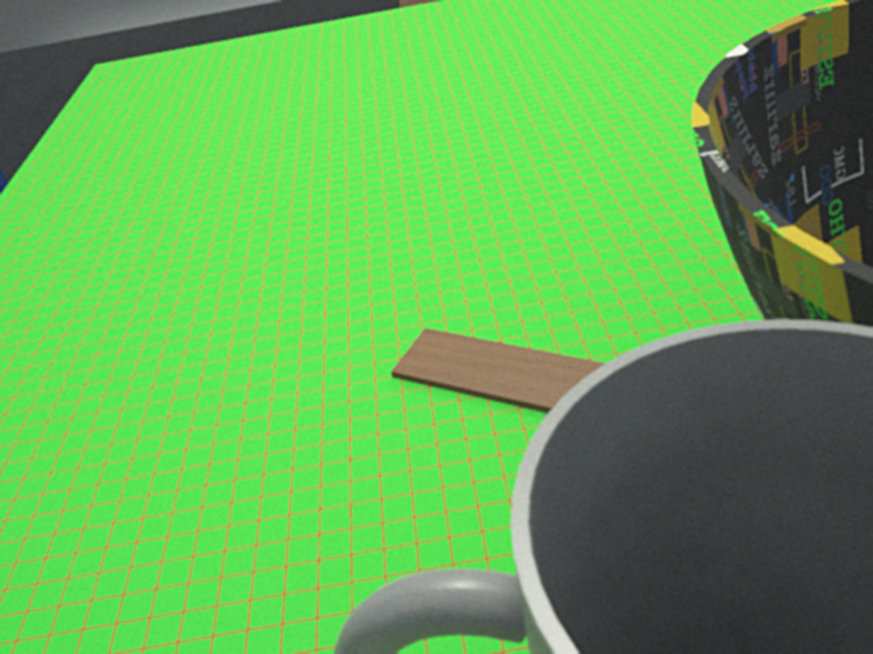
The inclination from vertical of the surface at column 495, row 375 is 90°.
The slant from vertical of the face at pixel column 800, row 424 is 0°.
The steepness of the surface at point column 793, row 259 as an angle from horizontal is 75°.
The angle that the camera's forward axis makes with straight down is 54°.
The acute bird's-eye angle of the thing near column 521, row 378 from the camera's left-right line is 28°.
